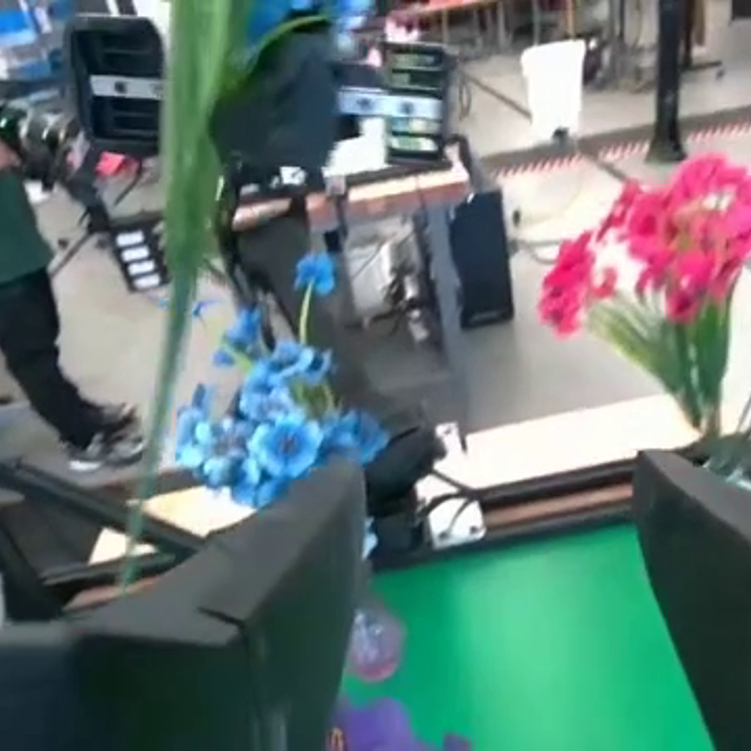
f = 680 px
[request] Is the blue flower sprig at pixel 251,449 sitting left or right of the fingertips?
[reply] left
[request] How far forward, along the gripper's axis, is the blue flower sprig at pixel 251,449 from the tips of the jaws, in cm? Digits only.
[reply] 23.9
